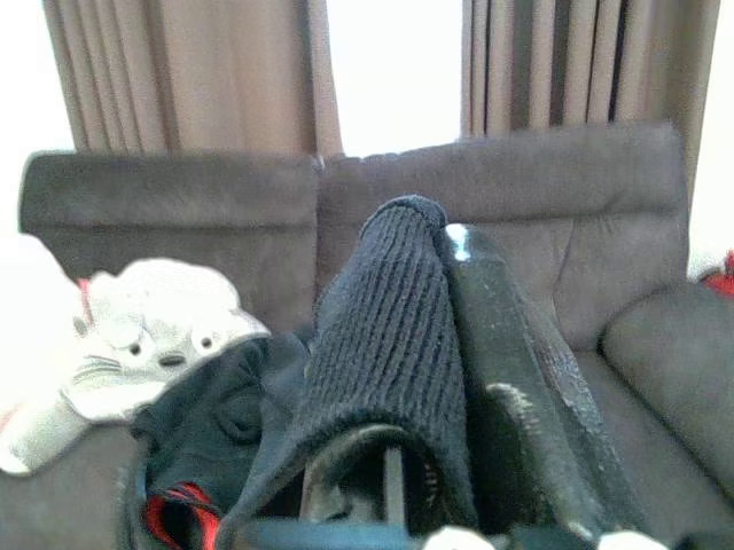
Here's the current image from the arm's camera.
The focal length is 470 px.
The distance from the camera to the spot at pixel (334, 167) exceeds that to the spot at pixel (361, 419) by one thousand ninety-eight millimetres.
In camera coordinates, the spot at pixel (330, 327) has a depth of sixty-three millimetres.
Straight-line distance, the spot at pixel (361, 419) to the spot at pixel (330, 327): fourteen millimetres.
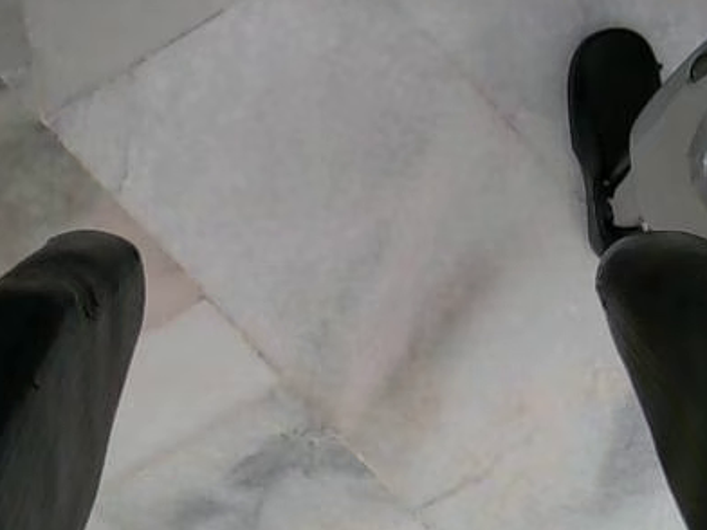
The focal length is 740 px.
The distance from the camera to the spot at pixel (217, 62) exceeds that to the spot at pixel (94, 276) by five hundred thirty-two millimetres.
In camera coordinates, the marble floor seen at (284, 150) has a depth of six hundred thirty-two millimetres.
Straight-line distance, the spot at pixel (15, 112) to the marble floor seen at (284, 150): two hundred fifty-eight millimetres.
